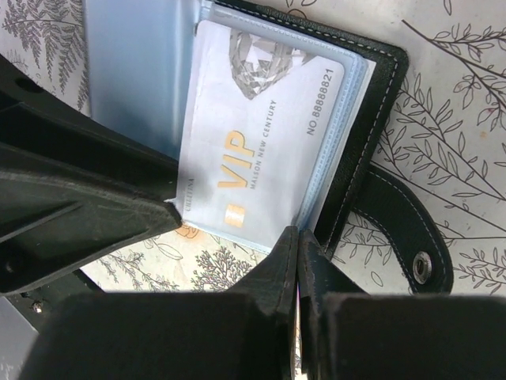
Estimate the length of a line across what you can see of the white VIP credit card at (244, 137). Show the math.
Actual size: about 5.6 cm
Edges: (185, 118), (315, 160)
Size in pixels = sqrt((315 - 185)^2 + (160 - 118)^2) = 137 px
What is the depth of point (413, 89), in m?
0.117
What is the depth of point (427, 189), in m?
0.125
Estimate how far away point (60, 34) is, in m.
0.196
